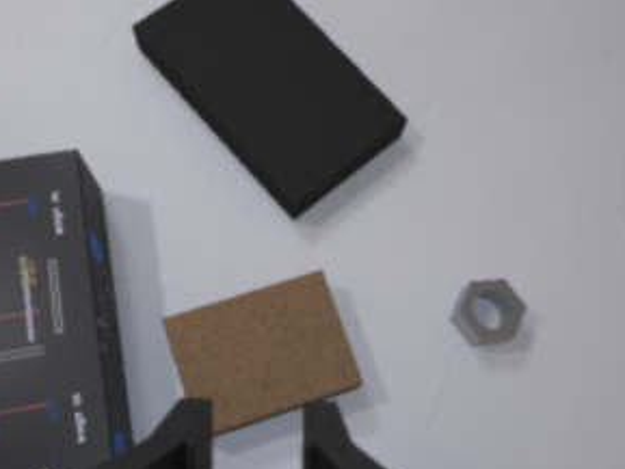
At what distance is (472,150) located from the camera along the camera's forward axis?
373 mm

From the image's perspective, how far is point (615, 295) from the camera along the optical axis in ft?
1.138

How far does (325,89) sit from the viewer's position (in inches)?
13.93

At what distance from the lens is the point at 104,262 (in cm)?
31.2

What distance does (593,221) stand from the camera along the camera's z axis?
36.2cm

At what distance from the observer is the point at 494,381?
12.74 inches

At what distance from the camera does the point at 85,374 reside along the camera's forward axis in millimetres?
261

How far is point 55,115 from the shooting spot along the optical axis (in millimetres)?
360
